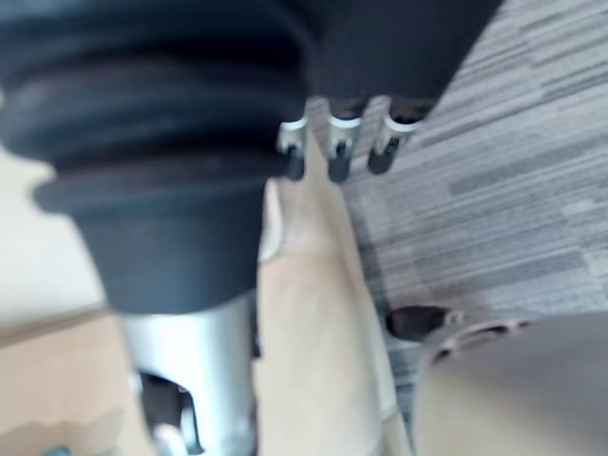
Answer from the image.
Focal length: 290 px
(1) Tell me the distance from the viewpoint to the surface at <598, 68>. Answer in cm.
Solution: 53.6
(2) camera to the surface at <216, 382> distance pls
Answer in cm.
Solution: 6.5
(3) the surface at <334, 65> vs the surface at <495, 388>, which is further away
Solution: surface at <495, 388>
